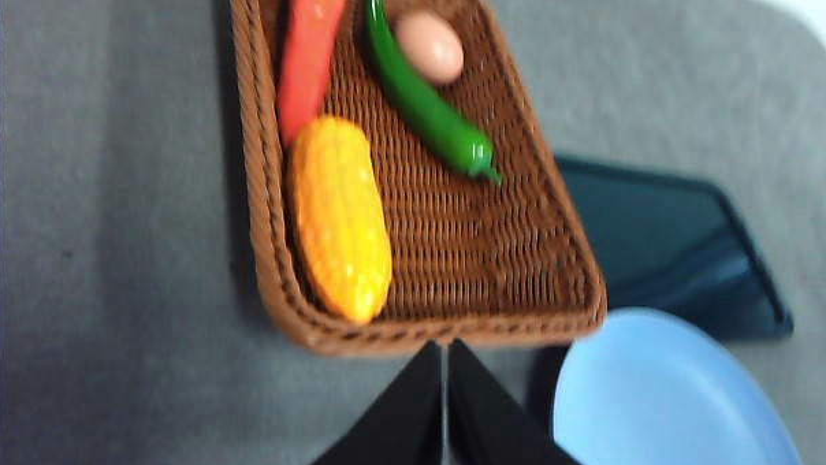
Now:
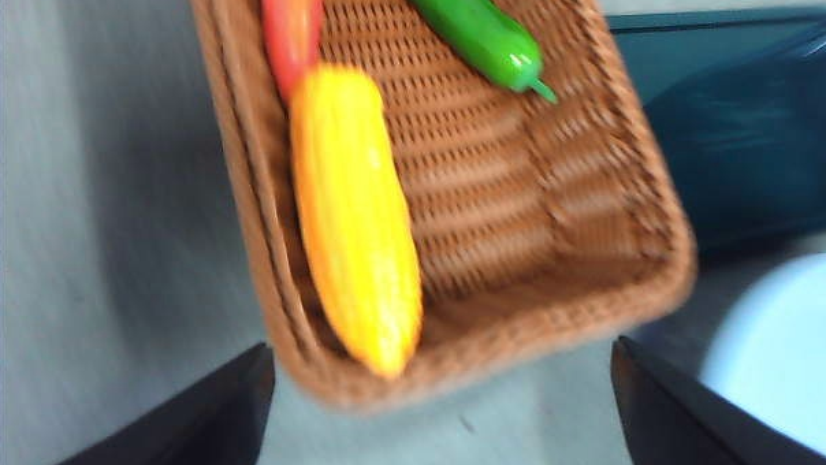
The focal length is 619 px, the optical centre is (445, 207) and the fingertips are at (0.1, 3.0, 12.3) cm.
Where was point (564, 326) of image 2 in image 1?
[503, 330]
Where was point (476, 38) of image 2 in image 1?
[443, 131]
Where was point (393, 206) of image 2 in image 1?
[375, 207]
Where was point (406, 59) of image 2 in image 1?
[385, 141]
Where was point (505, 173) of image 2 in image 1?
[458, 238]
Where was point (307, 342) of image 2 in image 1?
[292, 286]
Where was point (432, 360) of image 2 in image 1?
[394, 329]
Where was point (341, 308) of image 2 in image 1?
[326, 269]
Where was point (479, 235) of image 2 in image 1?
[432, 280]
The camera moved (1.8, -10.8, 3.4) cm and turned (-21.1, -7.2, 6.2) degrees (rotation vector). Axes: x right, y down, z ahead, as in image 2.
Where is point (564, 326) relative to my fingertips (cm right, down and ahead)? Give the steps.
Match in image 1: (503, 330)
Lens distortion: small
With the camera's turn undone = (503, 330) rotated by (21.1, 7.2, -6.2) degrees = (584, 88)
Shift in y = 88 − 326 = -238 px
Pixels from centre = 88 − 207 = -119 px
Depth = (focal length × move down − pixels from centre × move ahead) ÷ shift = (619 × (-10.8) − (-119) × 3.4) ÷ (-238) = (-6685.2 − (-404.6)) ÷ (-238) = -6280.6 ÷ (-238) = 26.4 cm
Right of the camera = (x − centre x) × depth ÷ focal length = (564 − 445) × 26.4 ÷ 619 = 5.1 cm
Down from the camera = (y − centre y) × depth ÷ focal length = (326 − 207) × 26.4 ÷ 619 = 5.1 cm
From the fingertips = (right, down, depth) − fingertips = (5.1, 5.1, 26.4) − (0.1, 3.0, 12.3) = (5.0, 2.1, 14.1) cm
Is that point where the fingertips would close? no
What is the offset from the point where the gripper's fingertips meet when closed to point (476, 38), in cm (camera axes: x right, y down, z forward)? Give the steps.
Match in image 1: (443, 131)
Lens distortion: small
With the camera's turn undone = (443, 131) rotated by (21.1, 7.2, -6.2) degrees = (504, -129)
Shift in y = -129 − 38 = -167 px
Pixels from centre = -129 − 207 = -336 px
Depth = (focal length × move down − pixels from centre × move ahead) ÷ shift = (619 × (-10.8) − (-336) × 3.4) ÷ (-167) = (-6685.2 − (-1142.4)) ÷ (-167) = -5542.8 ÷ (-167) = 33.2 cm
Right of the camera = (x − centre x) × depth ÷ focal length = (476 − 445) × 33.2 ÷ 619 = 1.7 cm
Down from the camera = (y − centre y) × depth ÷ focal length = (38 − 207) × 33.2 ÷ 619 = -9.1 cm
From the fingertips = (right, down, depth) − fingertips = (1.7, -9.1, 33.2) − (0.1, 3.0, 12.3) = (1.6, -12.1, 20.9) cm
Is that point where the fingertips would close? no
